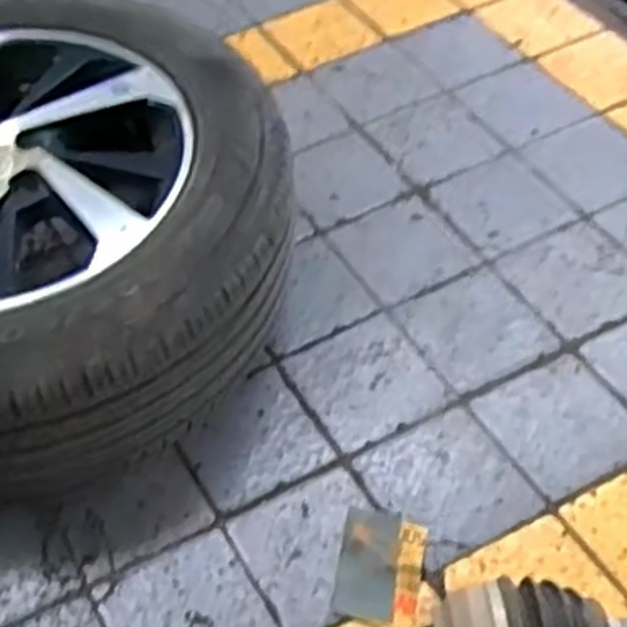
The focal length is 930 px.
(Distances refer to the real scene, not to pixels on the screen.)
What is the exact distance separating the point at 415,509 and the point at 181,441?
0.854ft

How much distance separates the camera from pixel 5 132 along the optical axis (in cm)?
102.3

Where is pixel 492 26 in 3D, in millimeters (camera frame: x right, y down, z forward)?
(274, -446, 1503)

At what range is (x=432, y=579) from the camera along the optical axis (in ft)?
3.07

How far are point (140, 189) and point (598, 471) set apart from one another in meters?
0.60

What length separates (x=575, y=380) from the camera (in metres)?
1.08

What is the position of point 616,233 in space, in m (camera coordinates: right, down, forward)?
(0.376, -0.100, 1.223)

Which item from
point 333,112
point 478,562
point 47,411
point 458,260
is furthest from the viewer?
point 333,112

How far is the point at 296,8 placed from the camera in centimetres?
155.0

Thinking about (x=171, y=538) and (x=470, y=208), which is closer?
(x=171, y=538)

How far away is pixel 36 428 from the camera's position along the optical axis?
824mm

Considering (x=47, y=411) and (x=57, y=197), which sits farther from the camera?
(x=57, y=197)

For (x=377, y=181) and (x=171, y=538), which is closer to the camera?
(x=171, y=538)

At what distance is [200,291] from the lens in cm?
88.1

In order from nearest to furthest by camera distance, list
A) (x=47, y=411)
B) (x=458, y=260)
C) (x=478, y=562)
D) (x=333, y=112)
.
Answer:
(x=47, y=411), (x=478, y=562), (x=458, y=260), (x=333, y=112)

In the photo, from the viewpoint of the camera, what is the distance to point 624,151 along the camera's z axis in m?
1.33

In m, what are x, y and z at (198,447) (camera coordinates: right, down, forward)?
(-0.128, 0.149, 1.015)

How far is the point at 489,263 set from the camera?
1196 mm

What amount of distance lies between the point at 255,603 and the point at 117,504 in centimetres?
18.2

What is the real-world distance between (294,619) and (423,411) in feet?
0.93

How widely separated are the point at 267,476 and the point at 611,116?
0.75m

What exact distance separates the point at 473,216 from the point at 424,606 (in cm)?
53.5

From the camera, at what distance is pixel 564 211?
4.089 ft
